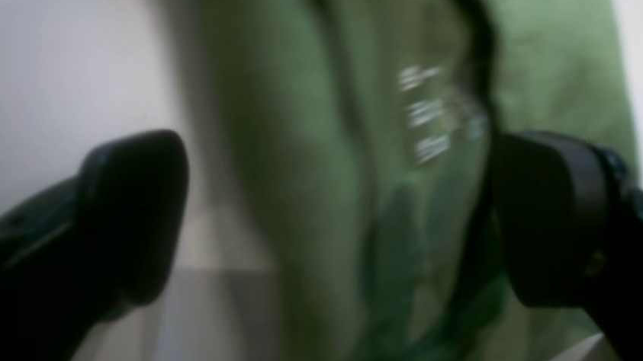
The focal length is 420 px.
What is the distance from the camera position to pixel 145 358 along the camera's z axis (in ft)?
0.347

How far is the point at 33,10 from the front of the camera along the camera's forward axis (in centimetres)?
9.7

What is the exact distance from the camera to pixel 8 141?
0.301ft

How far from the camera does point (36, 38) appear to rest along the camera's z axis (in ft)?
0.319
